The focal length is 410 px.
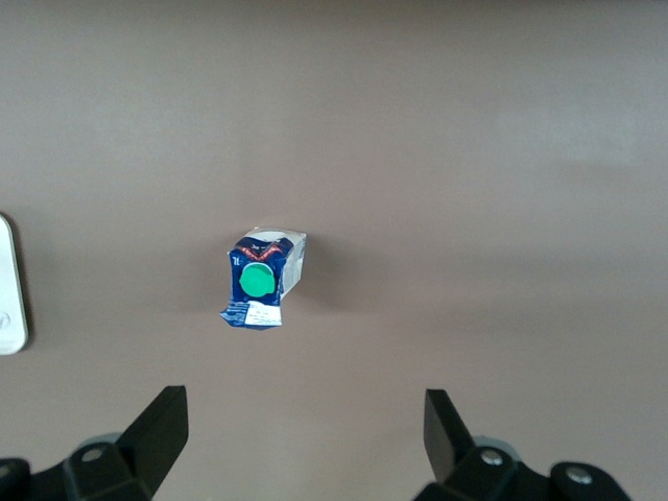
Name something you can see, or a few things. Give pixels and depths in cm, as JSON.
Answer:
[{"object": "milk", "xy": [261, 280], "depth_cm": 39.8}]

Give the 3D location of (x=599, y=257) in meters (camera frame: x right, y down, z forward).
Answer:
(0.383, 0.008, 0.584)

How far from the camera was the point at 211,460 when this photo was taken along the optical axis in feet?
2.14

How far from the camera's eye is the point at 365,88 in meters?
0.55

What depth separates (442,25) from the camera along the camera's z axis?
20.85 inches

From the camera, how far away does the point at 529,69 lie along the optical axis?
53.8 centimetres

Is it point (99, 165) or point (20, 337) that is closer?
point (99, 165)

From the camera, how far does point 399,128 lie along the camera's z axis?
554mm

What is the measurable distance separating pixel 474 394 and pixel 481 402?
19 mm

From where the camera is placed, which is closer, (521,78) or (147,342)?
(521,78)

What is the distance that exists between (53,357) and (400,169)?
1.968 feet

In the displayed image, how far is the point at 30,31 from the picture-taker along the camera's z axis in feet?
1.76

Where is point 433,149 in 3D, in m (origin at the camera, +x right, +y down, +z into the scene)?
(0.135, -0.142, 0.559)

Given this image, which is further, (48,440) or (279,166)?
(48,440)

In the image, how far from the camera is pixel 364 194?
57.1cm

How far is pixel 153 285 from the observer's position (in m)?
0.60

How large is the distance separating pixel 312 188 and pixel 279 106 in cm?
11.9

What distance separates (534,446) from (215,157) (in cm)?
66.4
